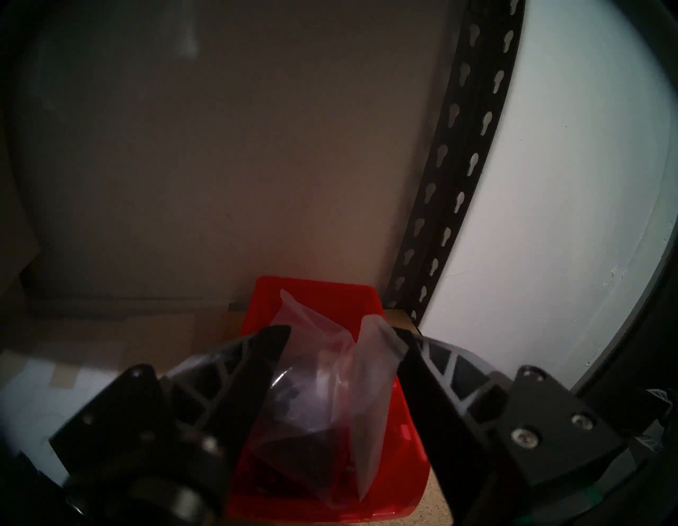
Prompt: Could you work out the distance between the red case located at 312,298 and point 325,297?
Response: 0.4 inches.

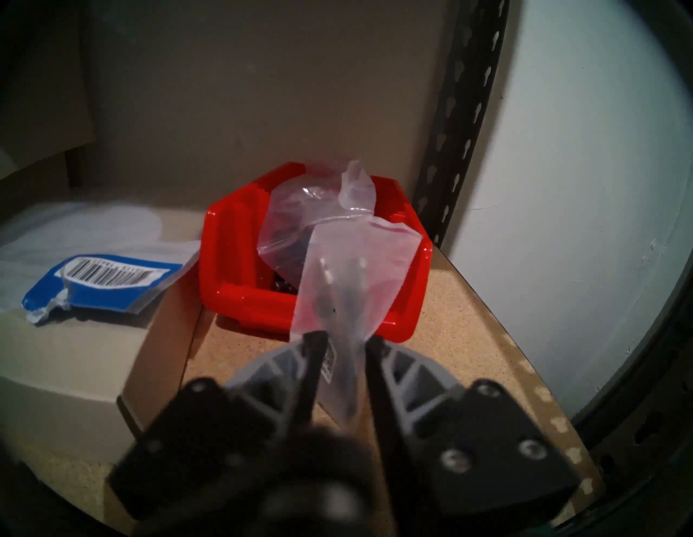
Prompt: Could you work out the distance between point 154,314 and point 564,261?
Response: 22.0 inches.

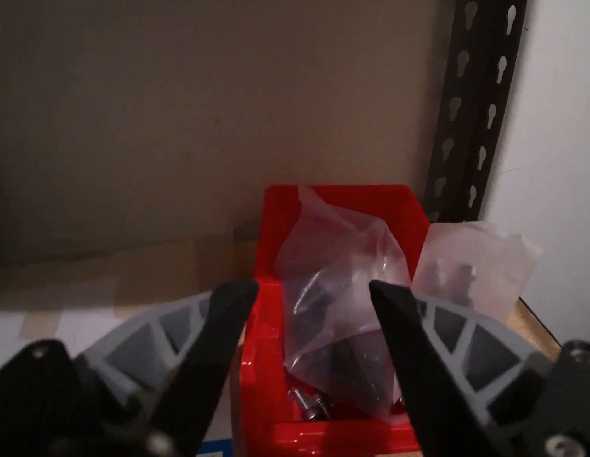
Prompt: Could you work out the distance between the flat box located at 37,330 and point 30,356?
Response: 5.9 inches.

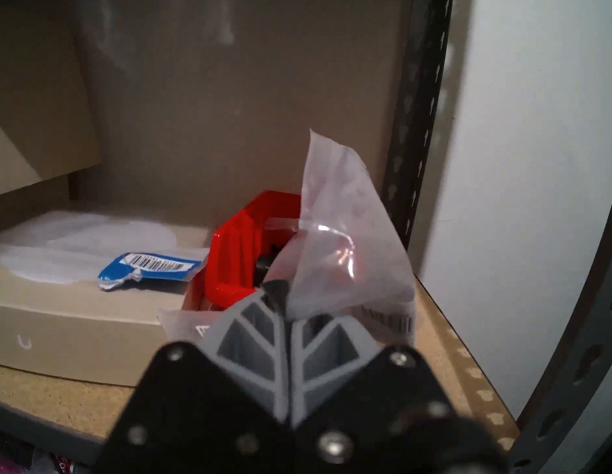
Prompt: Could you work out the distance between point 557,269 and the red bin located at 236,259?
Response: 20.9 inches.

